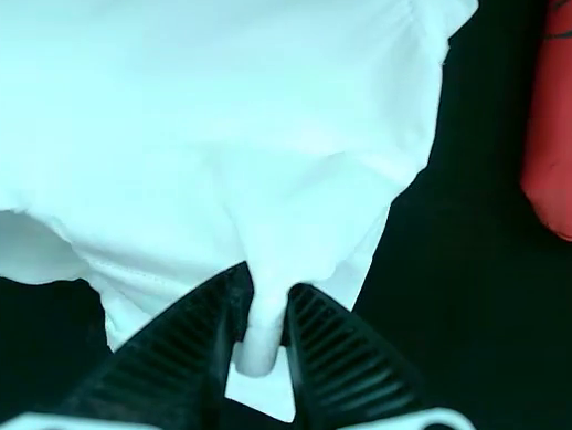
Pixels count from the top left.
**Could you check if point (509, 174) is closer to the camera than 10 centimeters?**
nope

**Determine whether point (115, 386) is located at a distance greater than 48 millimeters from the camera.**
yep

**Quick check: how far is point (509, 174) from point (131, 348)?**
20.8 centimeters

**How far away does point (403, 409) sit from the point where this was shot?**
8.5 centimeters

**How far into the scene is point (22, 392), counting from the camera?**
27.3 centimeters

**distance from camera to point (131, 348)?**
9.9 centimeters

